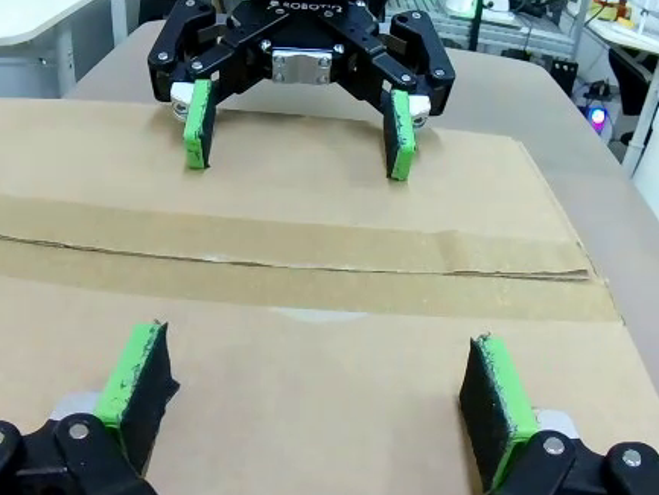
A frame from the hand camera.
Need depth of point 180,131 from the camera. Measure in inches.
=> About 10.3 in.
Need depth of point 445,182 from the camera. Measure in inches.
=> About 9.6 in.
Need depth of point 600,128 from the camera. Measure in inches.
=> About 73.7 in.
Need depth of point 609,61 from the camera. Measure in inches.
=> About 86.0 in.
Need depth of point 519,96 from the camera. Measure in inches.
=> About 24.7 in.
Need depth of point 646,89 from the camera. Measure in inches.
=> About 72.2 in.
